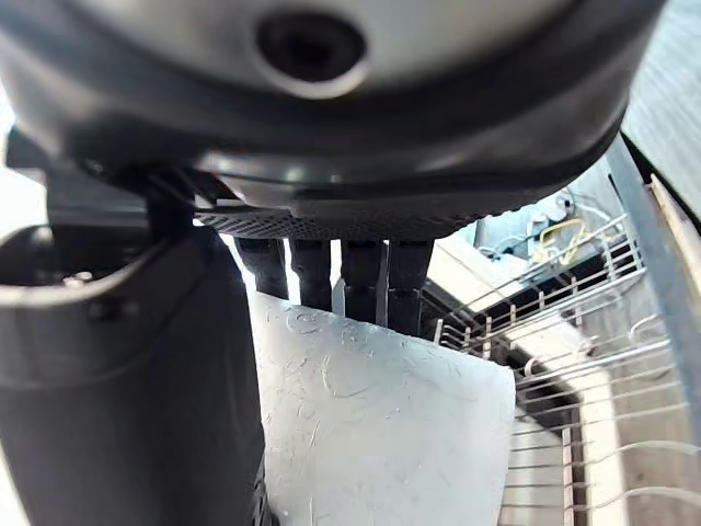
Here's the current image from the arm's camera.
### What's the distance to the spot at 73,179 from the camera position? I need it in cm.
4.8

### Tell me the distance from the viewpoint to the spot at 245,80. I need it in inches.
1.9

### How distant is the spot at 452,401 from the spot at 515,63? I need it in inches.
3.4

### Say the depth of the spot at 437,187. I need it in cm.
6.2

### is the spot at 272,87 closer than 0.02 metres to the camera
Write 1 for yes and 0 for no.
0

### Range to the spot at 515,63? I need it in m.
0.048

